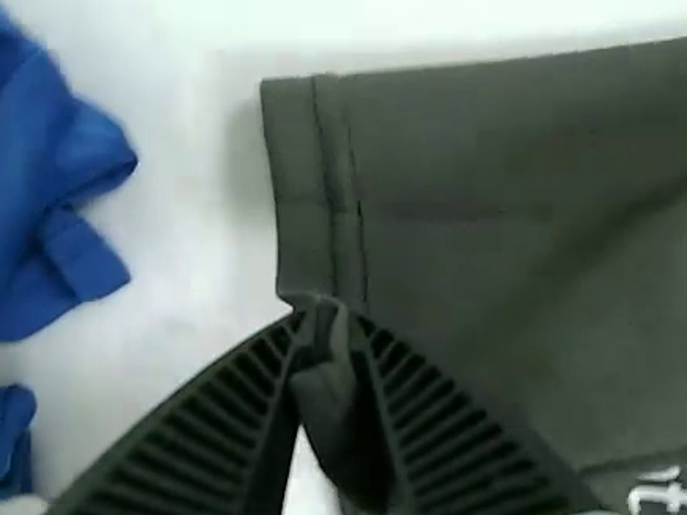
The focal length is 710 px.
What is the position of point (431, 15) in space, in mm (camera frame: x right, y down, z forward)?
(21, -57, 165)

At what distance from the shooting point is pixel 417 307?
0.174 meters

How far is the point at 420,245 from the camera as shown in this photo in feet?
0.569

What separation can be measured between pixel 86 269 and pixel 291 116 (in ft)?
0.191

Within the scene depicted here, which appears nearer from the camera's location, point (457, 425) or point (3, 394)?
point (457, 425)

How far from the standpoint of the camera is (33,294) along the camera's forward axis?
0.598 feet

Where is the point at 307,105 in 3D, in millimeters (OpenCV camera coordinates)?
(-9, -36, 167)

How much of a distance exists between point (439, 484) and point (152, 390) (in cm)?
12.5

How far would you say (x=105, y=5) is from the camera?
0.565 feet

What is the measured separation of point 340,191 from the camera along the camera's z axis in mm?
170

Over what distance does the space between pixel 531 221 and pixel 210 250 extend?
0.081 metres

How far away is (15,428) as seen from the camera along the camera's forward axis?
0.576 ft

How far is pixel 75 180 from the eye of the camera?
0.159m

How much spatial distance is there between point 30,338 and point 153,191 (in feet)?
0.175

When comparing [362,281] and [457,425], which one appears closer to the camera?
[457,425]

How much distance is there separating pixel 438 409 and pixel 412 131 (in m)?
0.082

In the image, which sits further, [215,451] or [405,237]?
[405,237]

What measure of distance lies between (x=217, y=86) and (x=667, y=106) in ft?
0.349

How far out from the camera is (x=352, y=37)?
0.552ft

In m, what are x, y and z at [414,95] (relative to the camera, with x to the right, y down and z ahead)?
(0.017, -0.038, 0.164)

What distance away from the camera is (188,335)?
19.1cm
